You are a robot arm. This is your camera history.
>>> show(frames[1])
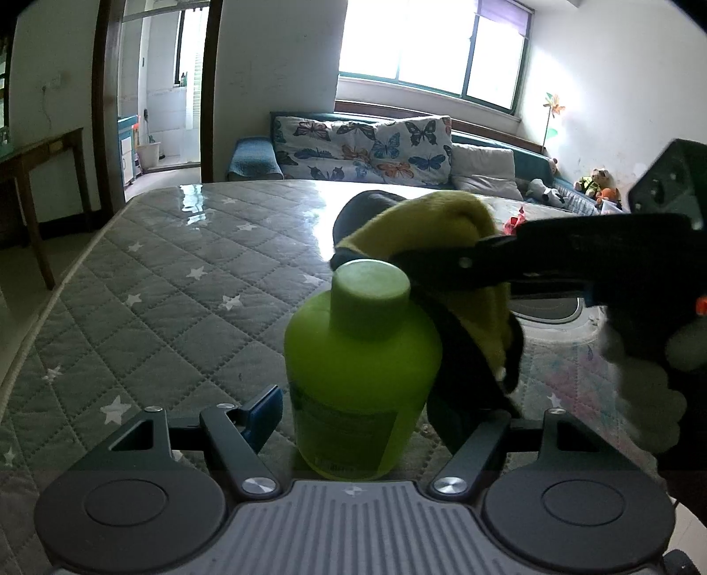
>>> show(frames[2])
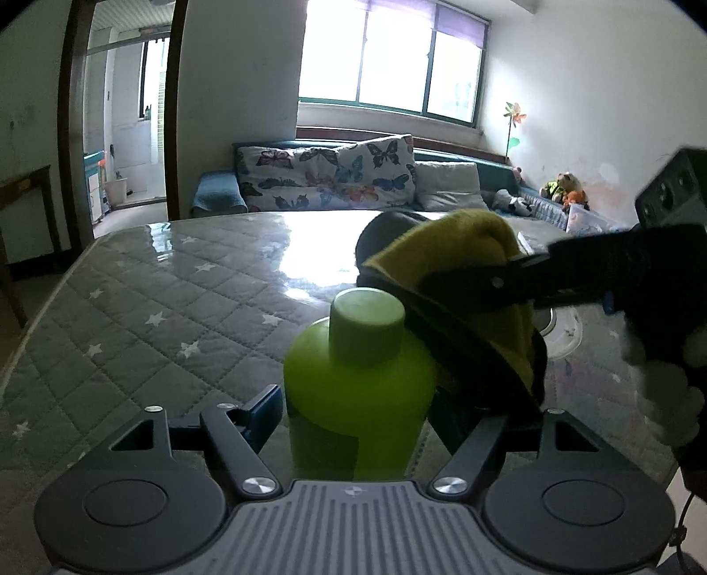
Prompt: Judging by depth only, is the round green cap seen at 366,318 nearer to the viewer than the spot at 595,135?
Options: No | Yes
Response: Yes

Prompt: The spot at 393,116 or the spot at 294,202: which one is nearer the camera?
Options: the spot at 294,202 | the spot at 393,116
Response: the spot at 294,202

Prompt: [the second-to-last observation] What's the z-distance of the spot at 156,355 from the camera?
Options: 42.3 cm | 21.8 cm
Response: 21.8 cm

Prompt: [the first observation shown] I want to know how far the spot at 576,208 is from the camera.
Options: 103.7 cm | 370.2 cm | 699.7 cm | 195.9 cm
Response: 195.9 cm

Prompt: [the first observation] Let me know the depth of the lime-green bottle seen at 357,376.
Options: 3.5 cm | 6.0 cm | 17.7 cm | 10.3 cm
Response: 10.3 cm

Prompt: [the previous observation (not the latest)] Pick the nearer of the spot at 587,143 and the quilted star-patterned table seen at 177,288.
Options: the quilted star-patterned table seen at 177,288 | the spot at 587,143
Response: the quilted star-patterned table seen at 177,288

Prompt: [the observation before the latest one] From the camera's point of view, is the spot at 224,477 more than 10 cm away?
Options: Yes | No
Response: No

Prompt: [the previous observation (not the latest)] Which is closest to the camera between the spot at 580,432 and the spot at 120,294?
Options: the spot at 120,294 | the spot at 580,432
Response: the spot at 580,432

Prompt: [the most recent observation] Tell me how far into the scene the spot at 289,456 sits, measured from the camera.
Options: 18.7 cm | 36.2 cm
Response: 18.7 cm

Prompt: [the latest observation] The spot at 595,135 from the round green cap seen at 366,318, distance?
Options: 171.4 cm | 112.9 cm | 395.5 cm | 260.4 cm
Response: 260.4 cm

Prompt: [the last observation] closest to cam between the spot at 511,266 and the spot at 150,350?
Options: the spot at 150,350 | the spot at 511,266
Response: the spot at 511,266

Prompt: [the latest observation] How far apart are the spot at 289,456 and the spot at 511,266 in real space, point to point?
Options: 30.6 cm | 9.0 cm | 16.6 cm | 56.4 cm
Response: 16.6 cm

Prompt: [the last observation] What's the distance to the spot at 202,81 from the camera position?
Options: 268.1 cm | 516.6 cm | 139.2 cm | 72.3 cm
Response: 139.2 cm

